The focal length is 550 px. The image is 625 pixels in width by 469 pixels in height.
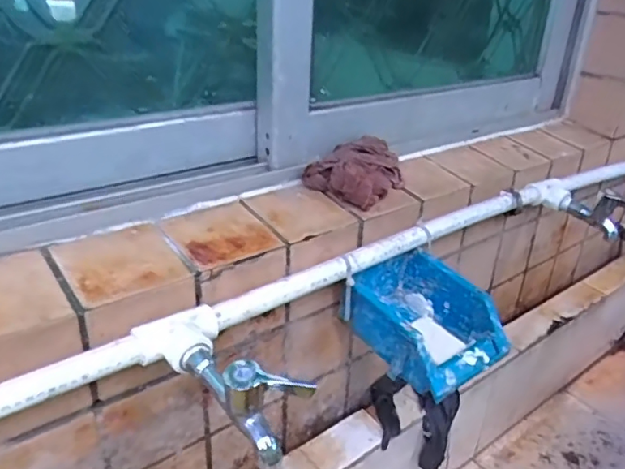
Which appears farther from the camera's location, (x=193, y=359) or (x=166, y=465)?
(x=166, y=465)

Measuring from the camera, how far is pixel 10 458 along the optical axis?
18.54 inches

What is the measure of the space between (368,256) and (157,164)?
0.256 m

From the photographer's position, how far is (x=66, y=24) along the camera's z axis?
53.5cm

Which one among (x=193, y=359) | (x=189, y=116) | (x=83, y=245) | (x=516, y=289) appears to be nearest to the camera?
(x=193, y=359)

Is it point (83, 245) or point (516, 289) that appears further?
point (516, 289)

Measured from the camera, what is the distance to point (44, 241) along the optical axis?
0.524 meters

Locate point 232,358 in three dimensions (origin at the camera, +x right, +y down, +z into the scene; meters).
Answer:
(-0.085, 0.132, 0.589)

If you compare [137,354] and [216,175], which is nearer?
[137,354]

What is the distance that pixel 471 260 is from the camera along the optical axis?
850 millimetres

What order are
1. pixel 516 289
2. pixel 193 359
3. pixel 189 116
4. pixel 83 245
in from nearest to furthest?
1. pixel 193 359
2. pixel 83 245
3. pixel 189 116
4. pixel 516 289

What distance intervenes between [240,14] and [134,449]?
472mm

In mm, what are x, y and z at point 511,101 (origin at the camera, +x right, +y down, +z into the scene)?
(342, -227, 924)

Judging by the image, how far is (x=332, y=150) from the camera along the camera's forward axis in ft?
2.312

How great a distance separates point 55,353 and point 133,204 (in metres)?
0.176

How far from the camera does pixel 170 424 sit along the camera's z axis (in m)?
0.573

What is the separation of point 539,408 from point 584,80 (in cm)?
61.9

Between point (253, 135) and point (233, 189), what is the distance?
0.248ft

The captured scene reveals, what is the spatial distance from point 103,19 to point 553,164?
27.49 inches

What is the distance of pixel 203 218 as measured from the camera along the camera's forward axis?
1.951ft

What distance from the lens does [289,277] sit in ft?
1.891

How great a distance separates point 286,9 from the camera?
59.8 cm

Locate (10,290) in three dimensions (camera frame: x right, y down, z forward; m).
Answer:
(-0.255, 0.048, 0.476)
